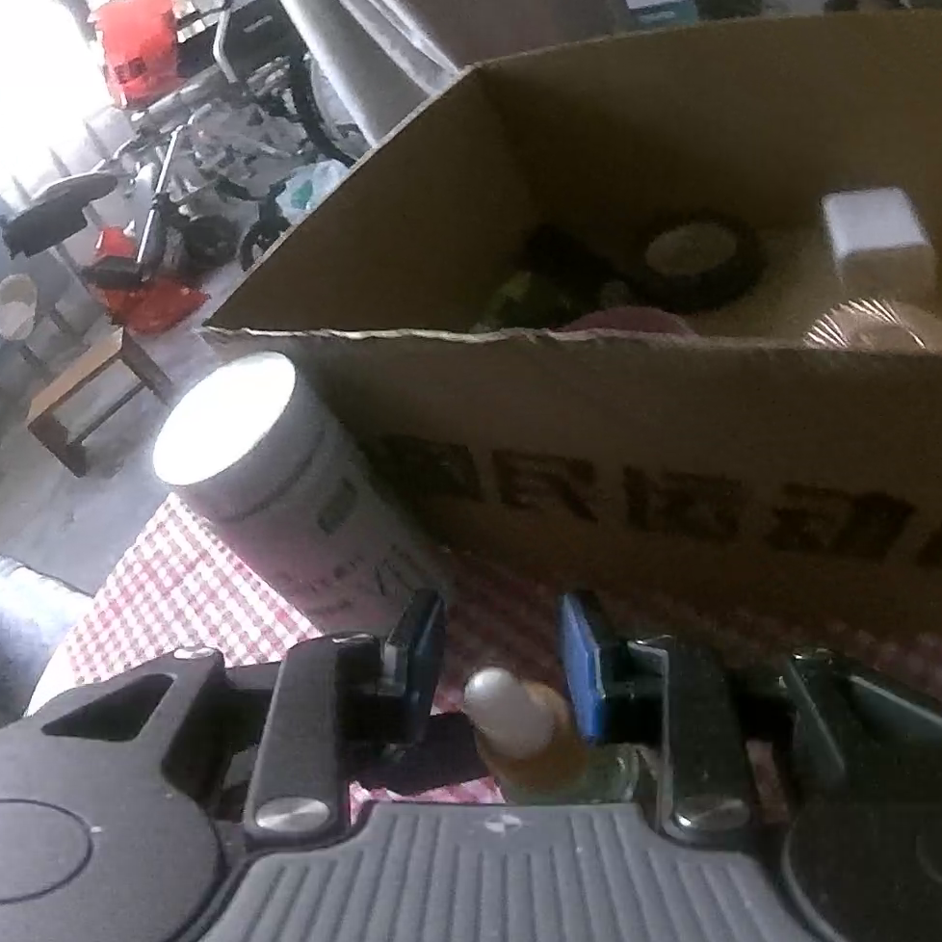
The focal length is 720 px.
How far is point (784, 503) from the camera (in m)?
0.16
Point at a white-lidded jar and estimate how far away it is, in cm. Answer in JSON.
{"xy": [255, 454], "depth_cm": 18.5}
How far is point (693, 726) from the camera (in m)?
0.07
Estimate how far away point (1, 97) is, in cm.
151.7
